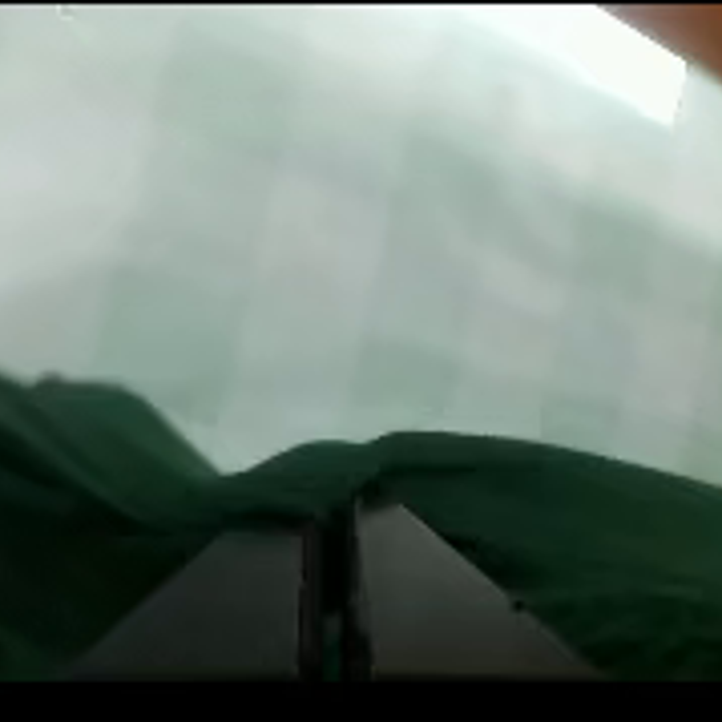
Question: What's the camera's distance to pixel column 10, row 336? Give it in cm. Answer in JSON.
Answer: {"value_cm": 23.8}

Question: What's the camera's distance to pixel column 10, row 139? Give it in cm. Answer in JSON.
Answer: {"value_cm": 23.8}

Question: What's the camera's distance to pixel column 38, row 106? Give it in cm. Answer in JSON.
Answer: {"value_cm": 24.1}

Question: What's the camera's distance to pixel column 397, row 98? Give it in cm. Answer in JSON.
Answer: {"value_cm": 29.9}

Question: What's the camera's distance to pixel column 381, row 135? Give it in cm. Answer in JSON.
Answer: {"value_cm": 29.6}

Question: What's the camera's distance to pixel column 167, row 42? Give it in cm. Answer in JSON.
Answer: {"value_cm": 25.9}

